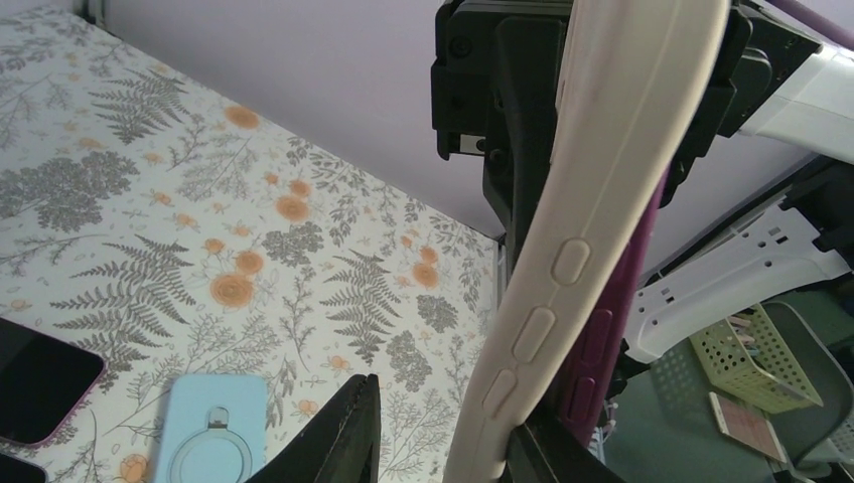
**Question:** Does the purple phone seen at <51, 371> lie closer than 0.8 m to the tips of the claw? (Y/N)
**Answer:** Y

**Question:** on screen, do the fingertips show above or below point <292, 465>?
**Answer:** above

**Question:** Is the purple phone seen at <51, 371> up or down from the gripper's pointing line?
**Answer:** down

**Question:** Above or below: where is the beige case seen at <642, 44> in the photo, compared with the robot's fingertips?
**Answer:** above

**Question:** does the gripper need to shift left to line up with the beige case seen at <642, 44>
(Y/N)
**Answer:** N

